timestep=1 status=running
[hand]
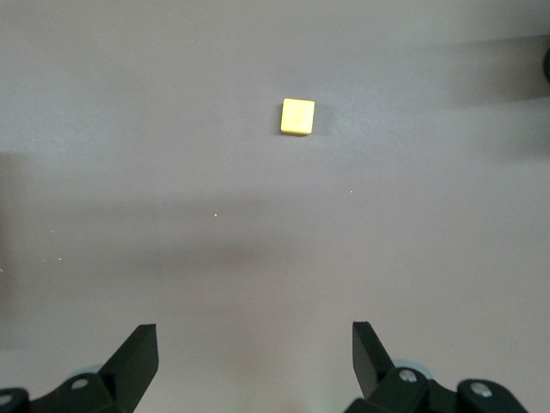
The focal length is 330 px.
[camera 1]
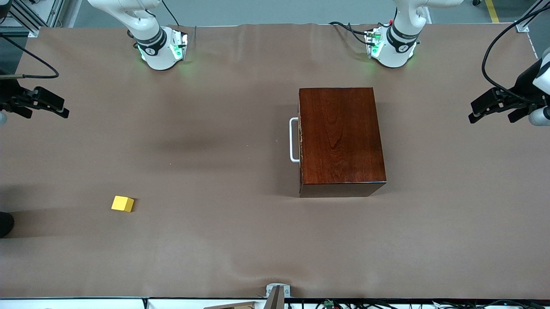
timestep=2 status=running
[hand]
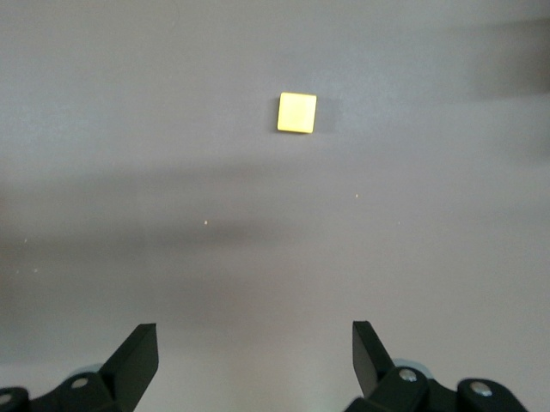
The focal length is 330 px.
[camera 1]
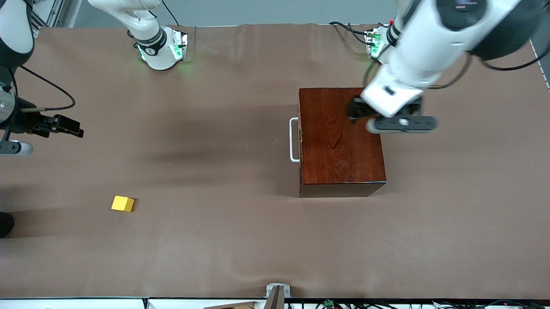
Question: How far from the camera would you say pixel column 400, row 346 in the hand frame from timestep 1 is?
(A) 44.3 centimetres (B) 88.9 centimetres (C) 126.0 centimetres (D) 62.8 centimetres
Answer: D

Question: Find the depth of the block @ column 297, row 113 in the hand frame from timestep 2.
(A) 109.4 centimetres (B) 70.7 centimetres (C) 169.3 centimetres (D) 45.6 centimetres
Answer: D

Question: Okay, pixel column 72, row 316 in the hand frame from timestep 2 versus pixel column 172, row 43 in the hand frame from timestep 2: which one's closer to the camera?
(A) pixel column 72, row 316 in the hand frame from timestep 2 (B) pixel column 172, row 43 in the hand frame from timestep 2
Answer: B

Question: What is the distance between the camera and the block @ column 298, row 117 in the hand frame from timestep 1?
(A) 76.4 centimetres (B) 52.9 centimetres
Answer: B

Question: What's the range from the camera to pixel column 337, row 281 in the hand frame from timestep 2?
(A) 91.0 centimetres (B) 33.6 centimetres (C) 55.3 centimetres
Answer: C

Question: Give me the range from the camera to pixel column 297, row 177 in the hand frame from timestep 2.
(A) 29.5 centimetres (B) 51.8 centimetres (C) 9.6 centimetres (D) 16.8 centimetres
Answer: B

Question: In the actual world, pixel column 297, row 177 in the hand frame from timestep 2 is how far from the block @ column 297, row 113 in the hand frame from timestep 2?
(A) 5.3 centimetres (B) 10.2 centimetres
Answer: B

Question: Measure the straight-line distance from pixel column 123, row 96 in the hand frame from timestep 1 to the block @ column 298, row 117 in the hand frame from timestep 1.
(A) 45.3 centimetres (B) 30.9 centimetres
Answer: B

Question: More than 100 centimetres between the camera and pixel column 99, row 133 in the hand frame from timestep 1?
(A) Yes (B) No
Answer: B

